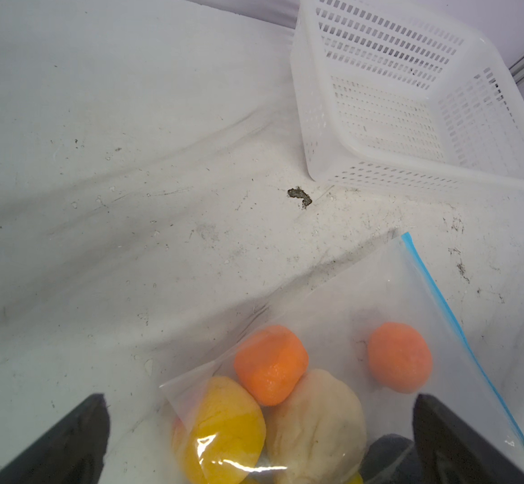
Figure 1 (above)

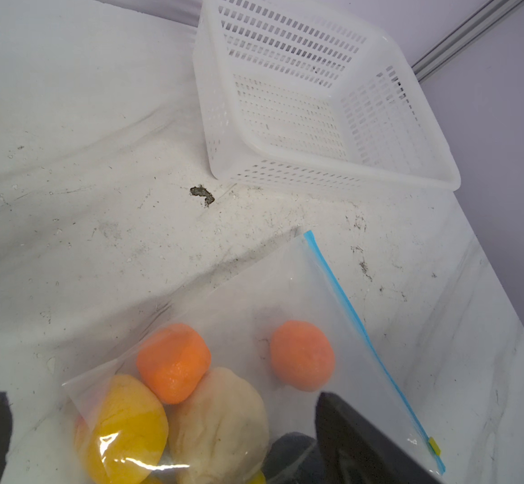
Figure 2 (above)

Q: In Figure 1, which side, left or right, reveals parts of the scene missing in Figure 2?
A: left
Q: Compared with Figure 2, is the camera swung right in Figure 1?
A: no
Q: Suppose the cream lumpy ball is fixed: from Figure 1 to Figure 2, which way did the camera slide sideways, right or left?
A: right
